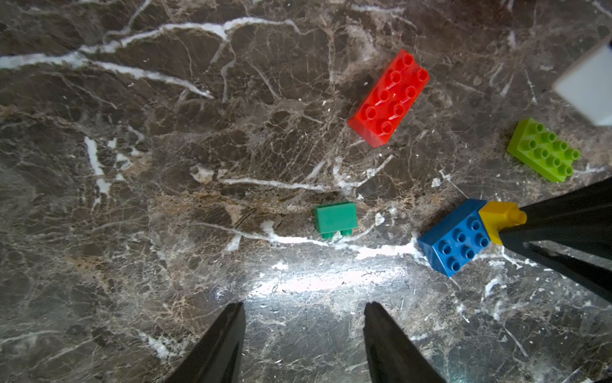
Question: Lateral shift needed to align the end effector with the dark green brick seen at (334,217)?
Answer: About 2.4 centimetres right, I think.

